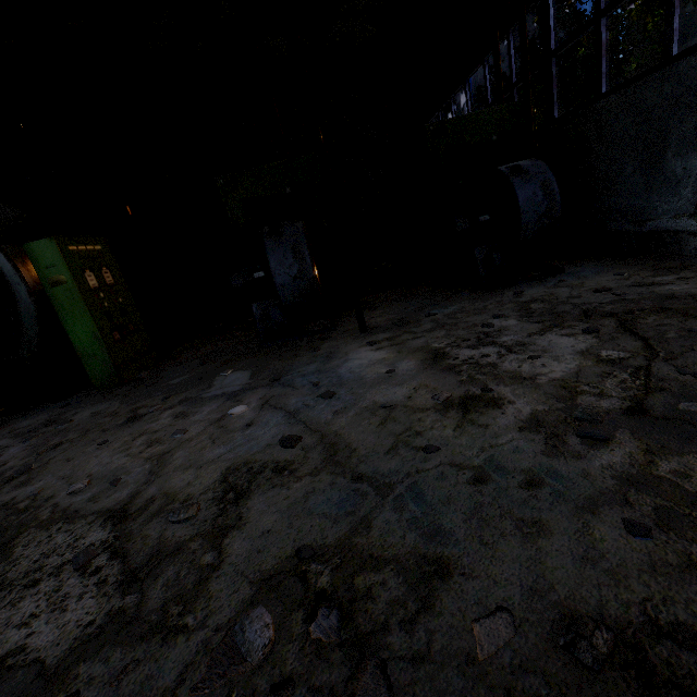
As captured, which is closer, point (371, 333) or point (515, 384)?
point (515, 384)

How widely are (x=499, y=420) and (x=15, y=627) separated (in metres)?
3.00

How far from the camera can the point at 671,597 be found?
4.08 ft

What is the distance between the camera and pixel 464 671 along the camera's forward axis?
119 cm

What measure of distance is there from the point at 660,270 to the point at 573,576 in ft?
17.2

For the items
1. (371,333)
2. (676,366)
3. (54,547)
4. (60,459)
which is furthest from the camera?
(371,333)

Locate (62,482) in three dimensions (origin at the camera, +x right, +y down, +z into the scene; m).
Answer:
(-2.57, 1.21, 3.13)

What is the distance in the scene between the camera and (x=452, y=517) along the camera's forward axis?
5.86ft

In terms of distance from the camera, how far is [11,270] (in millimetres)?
5191

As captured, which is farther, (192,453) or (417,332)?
(417,332)

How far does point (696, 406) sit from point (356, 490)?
214 cm

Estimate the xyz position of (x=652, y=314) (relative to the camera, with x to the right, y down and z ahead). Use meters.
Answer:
(3.09, -0.35, 3.54)

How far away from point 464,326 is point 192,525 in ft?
12.2

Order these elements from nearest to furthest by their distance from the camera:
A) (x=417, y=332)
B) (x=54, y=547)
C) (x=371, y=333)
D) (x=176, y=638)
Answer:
(x=176, y=638), (x=54, y=547), (x=417, y=332), (x=371, y=333)

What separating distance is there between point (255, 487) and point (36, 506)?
1988 mm

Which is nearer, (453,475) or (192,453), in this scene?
(453,475)

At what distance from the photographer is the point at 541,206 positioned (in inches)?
214

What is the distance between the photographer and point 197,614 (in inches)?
63.6

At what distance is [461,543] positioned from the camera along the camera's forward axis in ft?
5.37

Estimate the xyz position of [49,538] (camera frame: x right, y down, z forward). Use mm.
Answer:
(-2072, 1317, 2416)

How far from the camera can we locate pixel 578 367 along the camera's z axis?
9.50ft

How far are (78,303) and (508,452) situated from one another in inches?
246

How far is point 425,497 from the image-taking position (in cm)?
196
